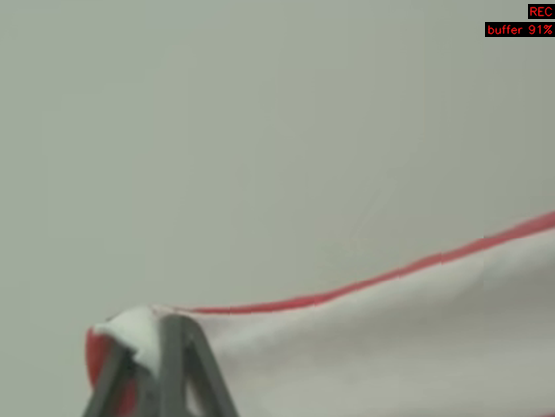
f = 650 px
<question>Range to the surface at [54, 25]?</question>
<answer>roughly 17.7 inches</answer>
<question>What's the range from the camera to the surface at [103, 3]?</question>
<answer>roughly 18.2 inches</answer>
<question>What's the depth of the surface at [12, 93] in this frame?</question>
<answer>roughly 17.2 inches</answer>
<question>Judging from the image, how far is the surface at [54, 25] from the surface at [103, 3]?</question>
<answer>roughly 1.5 inches</answer>
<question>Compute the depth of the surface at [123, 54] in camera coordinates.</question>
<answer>roughly 18.2 inches</answer>
